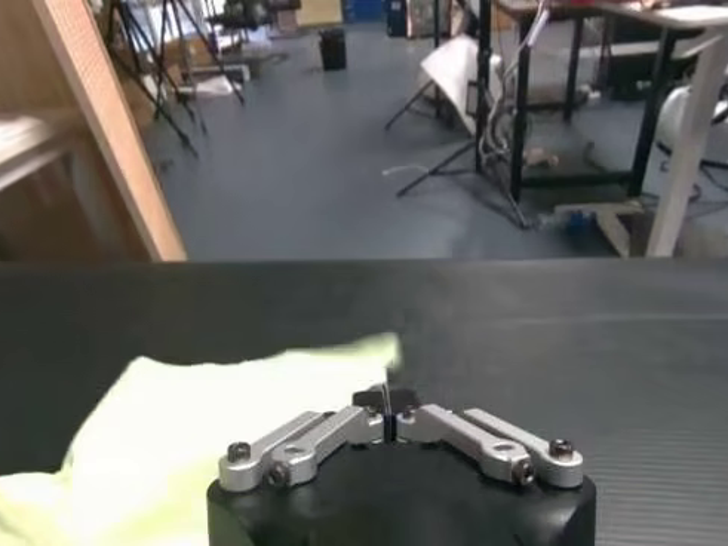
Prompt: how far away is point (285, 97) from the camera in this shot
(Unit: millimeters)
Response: 4060 millimeters

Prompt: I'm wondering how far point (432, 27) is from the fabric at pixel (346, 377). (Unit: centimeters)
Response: 617.4 centimeters

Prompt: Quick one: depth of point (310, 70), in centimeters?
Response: 476.2 centimeters

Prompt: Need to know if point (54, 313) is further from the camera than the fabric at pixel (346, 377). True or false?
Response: True

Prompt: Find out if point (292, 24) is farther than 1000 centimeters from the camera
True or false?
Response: False

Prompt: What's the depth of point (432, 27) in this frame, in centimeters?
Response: 567.7 centimeters

